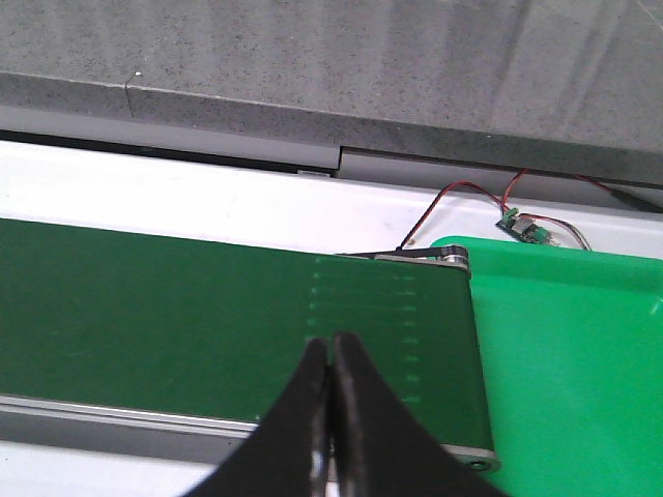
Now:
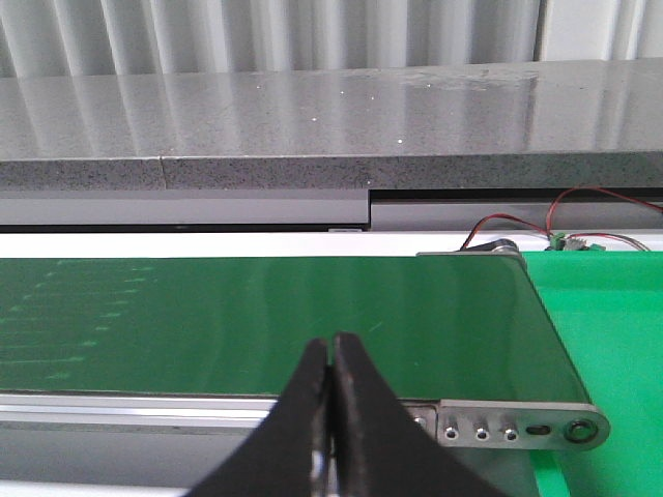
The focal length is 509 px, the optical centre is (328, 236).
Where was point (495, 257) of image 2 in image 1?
[445, 269]
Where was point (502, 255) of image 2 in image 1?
[452, 267]
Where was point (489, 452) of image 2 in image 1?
hidden
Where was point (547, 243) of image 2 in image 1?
[500, 215]
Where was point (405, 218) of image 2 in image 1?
[373, 171]
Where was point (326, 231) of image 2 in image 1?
[295, 173]
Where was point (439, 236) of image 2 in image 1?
[403, 194]
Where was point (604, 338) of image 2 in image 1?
[523, 335]
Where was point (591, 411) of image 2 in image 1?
[488, 457]
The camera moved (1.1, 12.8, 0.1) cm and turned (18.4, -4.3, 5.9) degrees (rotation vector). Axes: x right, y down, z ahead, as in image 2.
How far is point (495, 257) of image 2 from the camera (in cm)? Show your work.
Match in image 1: (445, 269)
Lens distortion: small
Without the rotation = (445, 269) rotated by (-18.4, 4.3, -5.9) degrees = (509, 429)
Disparity in y = 429 - 257 = 172 px
Pixels from centre = 429 - 236 = 193 px
Depth = (focal length * move down - pixels from centre * move ahead) / disparity = (509 * 12.8 - 193 * 0.1) / 172 = (6515.2 - 19.3) / 172 = 6495.9 / 172 = 37.8 cm
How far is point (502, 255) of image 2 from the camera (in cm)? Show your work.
Match in image 1: (452, 267)
Lens distortion: small
Without the rotation = (452, 267) rotated by (-18.4, 4.3, -5.9) degrees = (516, 426)
Disparity in y = 426 - 255 = 171 px
Pixels from centre = 426 - 236 = 190 px
Depth = (focal length * move down - pixels from centre * move ahead) / disparity = (509 * 12.8 - 190 * 0.1) / 171 = (6515.2 - 19) / 171 = 6496.2 / 171 = 38.0 cm
